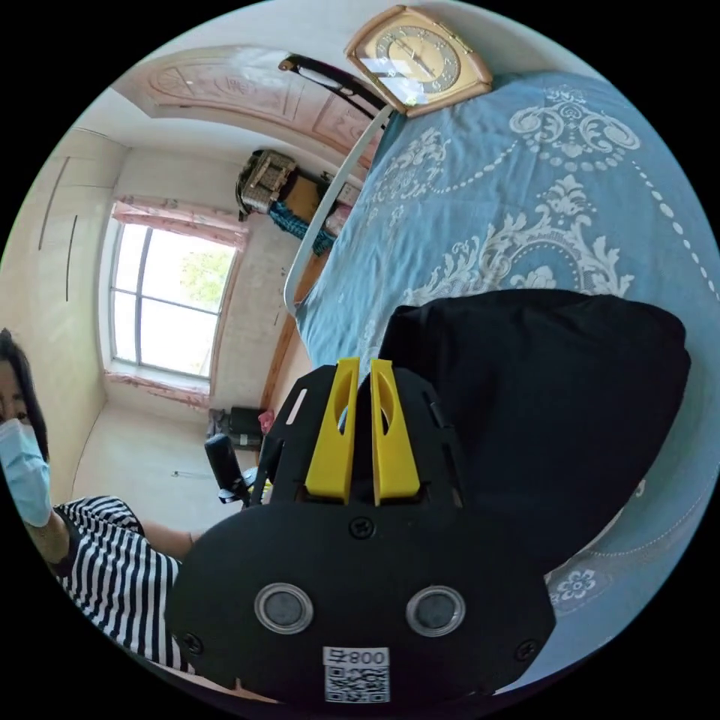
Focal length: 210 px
the spot at pixel x=439, y=187–the spot at pixel x=245, y=535 distance (meters) = 0.56
depth of the spot at pixel x=241, y=311 (meters) = 2.94
depth order the spot at pixel x=301, y=472 vs the spot at pixel x=271, y=399 - farther = spot at pixel x=271, y=399
straight-line distance the spot at pixel x=301, y=472 to the spot at pixel x=216, y=335 (meters) = 3.86
